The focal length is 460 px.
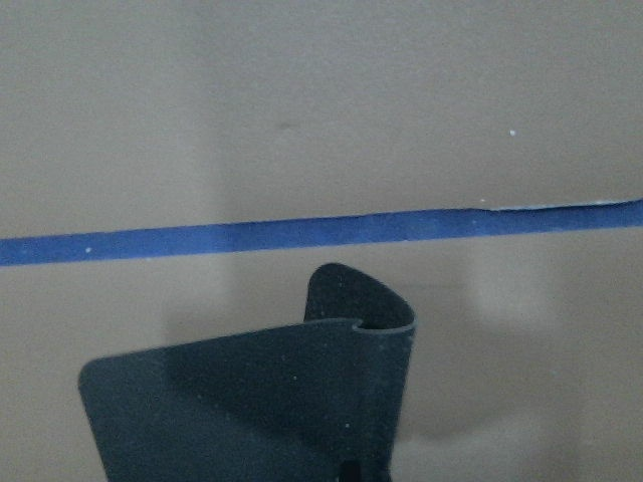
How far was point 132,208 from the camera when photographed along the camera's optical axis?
164mm

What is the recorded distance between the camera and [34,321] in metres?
0.175

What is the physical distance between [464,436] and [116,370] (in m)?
0.122

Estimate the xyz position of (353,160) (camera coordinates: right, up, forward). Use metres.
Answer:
(0.010, 0.026, 0.155)

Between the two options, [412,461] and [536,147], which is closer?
[536,147]

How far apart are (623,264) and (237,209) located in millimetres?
131

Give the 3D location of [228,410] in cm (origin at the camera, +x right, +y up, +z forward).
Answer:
(-2.7, -4.9, 13.2)

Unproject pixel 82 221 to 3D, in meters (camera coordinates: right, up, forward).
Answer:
(-0.086, 0.006, 0.166)

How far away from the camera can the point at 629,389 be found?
0.161 m

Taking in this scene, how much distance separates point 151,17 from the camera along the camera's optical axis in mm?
151

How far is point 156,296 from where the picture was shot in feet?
0.555

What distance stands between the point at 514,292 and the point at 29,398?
186 mm

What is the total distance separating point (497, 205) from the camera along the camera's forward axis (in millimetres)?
154

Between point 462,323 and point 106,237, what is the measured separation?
0.425 feet

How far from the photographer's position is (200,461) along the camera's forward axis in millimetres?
136

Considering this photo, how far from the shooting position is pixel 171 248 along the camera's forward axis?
0.542ft

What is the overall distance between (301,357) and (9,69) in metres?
0.139

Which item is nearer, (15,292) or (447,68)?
(447,68)

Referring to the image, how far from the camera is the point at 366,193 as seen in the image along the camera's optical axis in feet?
0.514

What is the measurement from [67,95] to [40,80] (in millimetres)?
11
